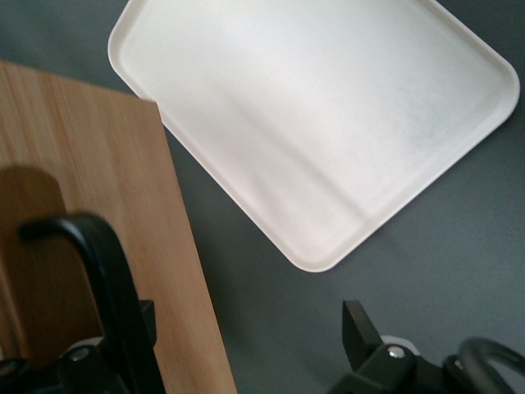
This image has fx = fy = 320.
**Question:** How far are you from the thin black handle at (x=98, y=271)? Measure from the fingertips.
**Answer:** The fingertips are 74mm from the thin black handle at (x=98, y=271).

